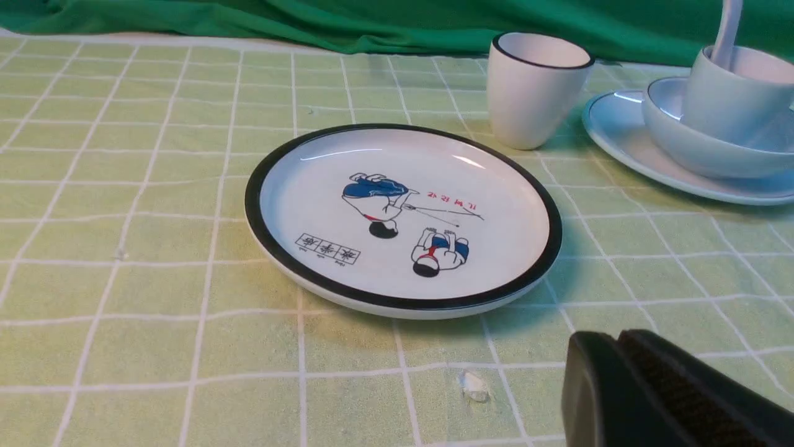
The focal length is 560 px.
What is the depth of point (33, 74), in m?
0.46
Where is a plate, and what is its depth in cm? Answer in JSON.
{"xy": [404, 221], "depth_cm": 34.7}
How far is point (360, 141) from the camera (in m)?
0.40
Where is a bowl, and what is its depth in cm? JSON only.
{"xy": [712, 157], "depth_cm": 40.2}
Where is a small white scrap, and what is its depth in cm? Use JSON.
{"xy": [472, 383], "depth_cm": 26.3}
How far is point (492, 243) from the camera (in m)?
0.34
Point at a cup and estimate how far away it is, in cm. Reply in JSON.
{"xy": [538, 66], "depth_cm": 39.2}
